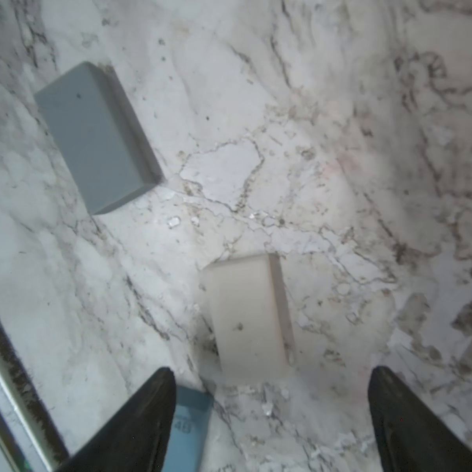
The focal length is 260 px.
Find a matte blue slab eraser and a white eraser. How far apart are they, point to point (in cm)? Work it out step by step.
Matte blue slab eraser: pixel (183, 456), depth ≈ 10.8 cm
White eraser: pixel (249, 325), depth ≈ 9.9 cm
Difference across the image ≈ 6.0 cm
Depth difference = 10.8 - 9.9 = 0.9 cm
Distance = sqrt(difference across the image^2 + depth difference^2) = sqrt(6.0^2 + 0.9^2) = 6.1 cm
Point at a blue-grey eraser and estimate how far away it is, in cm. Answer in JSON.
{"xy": [99, 138], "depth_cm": 9.4}
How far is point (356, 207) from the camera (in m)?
0.099
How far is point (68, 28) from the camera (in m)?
0.099
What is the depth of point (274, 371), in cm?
10.0
